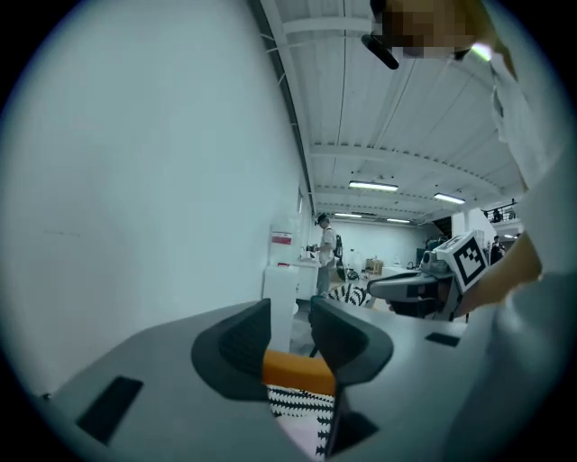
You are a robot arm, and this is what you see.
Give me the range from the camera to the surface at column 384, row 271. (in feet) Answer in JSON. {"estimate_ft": 13.5}
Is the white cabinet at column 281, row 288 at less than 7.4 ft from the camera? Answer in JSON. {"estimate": true}
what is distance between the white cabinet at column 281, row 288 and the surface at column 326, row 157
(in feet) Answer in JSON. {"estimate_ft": 9.0}
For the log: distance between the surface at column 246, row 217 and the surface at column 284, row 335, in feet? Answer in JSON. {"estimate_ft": 3.9}
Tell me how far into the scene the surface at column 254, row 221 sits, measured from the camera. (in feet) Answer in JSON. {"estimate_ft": 3.2}
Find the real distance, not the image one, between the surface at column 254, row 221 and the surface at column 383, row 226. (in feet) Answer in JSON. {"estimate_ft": 19.3}
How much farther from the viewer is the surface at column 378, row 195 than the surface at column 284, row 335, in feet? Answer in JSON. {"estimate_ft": 8.6}
